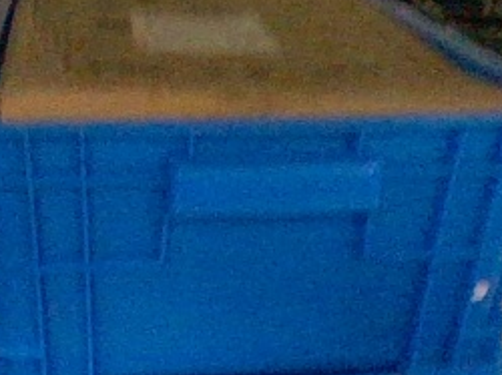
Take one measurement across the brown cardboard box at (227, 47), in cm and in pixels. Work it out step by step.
Real size ≈ 29.0 cm
Opposite edges: (9, 47), (430, 47)
Size in pixels = 430 - 9 = 421 px
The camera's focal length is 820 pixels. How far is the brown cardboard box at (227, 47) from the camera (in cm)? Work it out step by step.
Distance from the camera = focal length * real size / size in pixels = 820 * 29.0 / 421 = 56.5 cm
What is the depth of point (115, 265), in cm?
43.1
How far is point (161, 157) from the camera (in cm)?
40.5
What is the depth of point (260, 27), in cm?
62.1
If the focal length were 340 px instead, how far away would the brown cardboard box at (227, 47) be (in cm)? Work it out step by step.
Distance from the camera = focal length * real size / size in pixels = 340 * 29.0 / 421 = 23.4 cm
